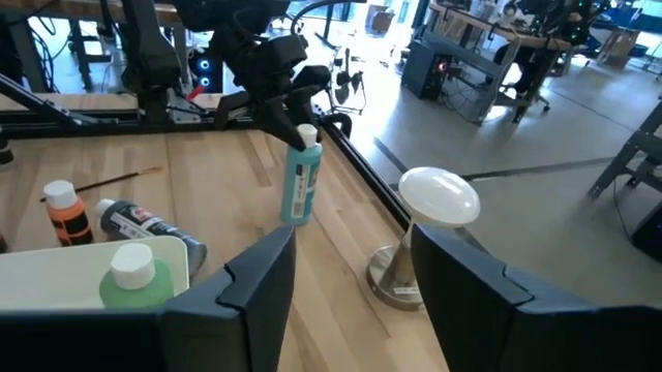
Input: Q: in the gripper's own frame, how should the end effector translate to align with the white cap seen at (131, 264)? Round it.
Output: Needs 15 cm to the left and 8 cm down to point at the white cap seen at (131, 264).
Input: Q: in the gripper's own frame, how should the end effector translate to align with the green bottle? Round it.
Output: Needs 15 cm to the left and 10 cm down to point at the green bottle.
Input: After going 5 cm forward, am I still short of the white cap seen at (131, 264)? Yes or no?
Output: Yes.
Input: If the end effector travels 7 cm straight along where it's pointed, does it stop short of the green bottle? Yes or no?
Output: Yes.
